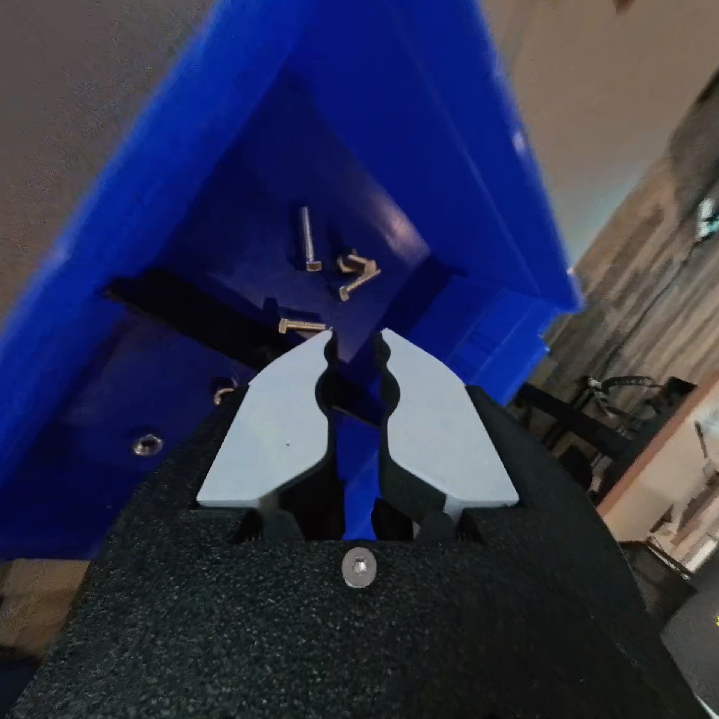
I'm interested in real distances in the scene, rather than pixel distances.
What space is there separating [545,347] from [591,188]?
0.226 m

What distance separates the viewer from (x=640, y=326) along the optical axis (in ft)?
7.110

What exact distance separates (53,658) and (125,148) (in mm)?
98

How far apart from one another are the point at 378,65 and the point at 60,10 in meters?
0.128

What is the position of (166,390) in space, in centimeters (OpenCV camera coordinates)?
(-12.5, 2.0, 19.6)

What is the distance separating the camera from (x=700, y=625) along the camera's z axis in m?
2.661

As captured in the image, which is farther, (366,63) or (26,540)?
(26,540)

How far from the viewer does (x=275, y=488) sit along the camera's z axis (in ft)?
0.209

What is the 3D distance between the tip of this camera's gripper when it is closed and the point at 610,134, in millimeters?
342

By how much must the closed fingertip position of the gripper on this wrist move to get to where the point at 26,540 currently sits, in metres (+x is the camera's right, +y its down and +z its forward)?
(-0.164, 0.100, 0.007)

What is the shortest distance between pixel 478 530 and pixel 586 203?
383 mm

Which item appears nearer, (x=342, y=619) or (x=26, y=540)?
(x=342, y=619)

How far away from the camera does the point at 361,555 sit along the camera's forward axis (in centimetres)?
5.0

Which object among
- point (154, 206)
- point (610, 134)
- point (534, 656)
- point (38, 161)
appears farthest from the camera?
point (610, 134)

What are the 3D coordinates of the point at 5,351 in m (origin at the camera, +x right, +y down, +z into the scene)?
(-0.095, -0.002, 0.081)

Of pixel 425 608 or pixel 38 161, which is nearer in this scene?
pixel 425 608

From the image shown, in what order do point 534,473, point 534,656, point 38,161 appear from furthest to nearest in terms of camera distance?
point 38,161 → point 534,473 → point 534,656

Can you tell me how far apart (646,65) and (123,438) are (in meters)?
0.519

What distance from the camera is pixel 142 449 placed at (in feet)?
0.652

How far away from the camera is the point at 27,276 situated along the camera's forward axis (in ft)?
0.486

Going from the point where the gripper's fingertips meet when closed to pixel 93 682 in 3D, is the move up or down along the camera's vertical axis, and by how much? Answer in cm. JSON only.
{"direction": "down", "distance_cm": 5.1}

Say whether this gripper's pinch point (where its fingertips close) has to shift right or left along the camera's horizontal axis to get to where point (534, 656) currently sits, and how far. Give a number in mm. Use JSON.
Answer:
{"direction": "right", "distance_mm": 23}

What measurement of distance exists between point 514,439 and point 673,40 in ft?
1.425

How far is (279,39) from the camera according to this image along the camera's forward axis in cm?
11.7

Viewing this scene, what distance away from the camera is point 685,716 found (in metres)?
0.037

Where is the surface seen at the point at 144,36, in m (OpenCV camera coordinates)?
(-0.094, -0.142, 0.132)

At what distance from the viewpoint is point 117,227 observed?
0.298ft
